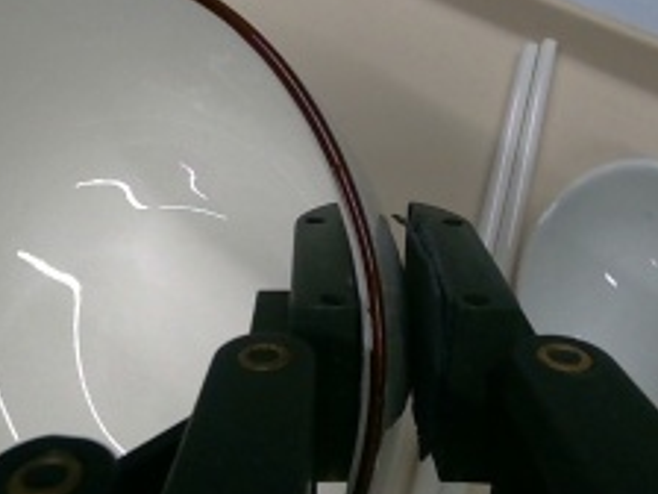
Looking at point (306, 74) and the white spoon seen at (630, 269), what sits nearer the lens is the white spoon seen at (630, 269).
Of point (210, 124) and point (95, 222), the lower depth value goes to point (210, 124).
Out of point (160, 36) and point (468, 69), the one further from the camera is point (468, 69).
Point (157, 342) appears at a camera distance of 6.8 inches.
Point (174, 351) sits 6.7 inches from the camera.
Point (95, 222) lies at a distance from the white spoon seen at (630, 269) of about 5.3 inches.
